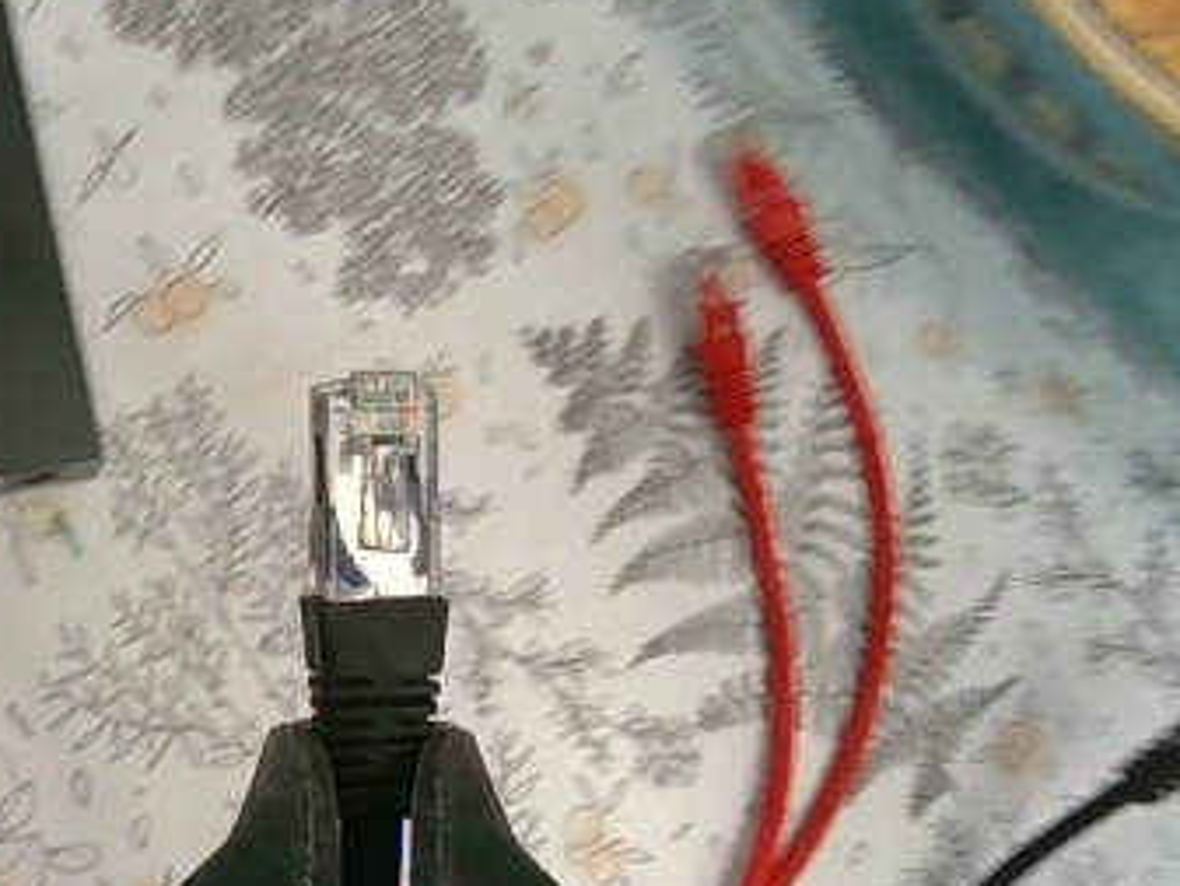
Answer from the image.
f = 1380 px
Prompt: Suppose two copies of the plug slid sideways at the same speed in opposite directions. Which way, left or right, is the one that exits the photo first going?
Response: Left.

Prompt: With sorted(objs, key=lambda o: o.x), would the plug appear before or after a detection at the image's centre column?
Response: Before.

